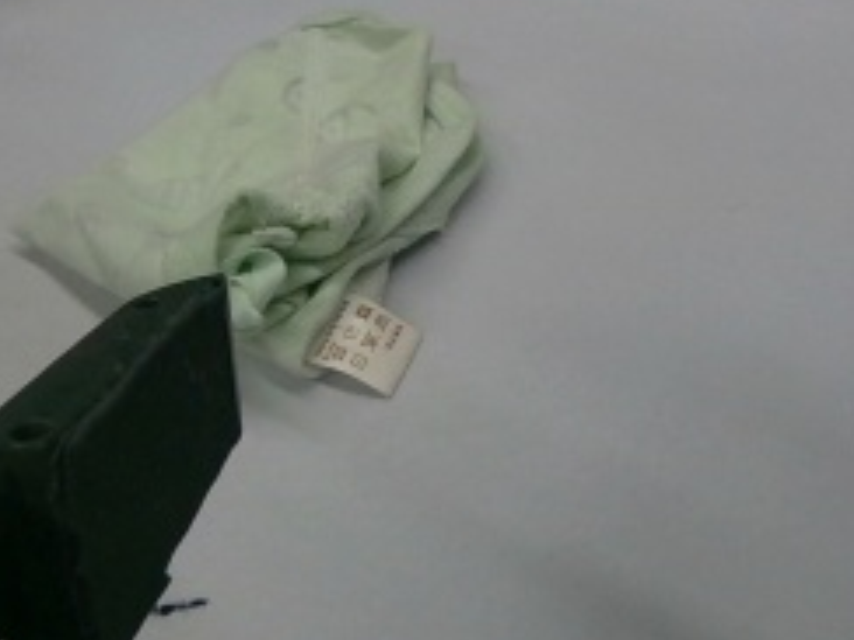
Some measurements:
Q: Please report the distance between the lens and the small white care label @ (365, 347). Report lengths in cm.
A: 18.3 cm
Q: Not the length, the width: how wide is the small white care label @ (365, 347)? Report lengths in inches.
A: 0.9 in
